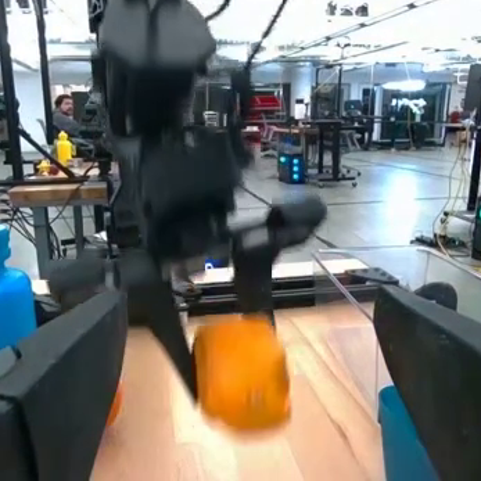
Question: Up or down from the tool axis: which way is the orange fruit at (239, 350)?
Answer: Down

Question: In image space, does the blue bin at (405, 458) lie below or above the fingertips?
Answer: Below

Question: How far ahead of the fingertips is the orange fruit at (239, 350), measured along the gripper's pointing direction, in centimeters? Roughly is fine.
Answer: 10 cm

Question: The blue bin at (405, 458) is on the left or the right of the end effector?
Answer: Right

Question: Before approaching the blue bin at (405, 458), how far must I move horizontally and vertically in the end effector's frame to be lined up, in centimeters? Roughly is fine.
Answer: Right 12 cm and down 20 cm

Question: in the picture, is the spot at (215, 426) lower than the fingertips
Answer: Yes

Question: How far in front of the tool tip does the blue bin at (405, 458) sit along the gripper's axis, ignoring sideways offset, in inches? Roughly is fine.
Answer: 5 in

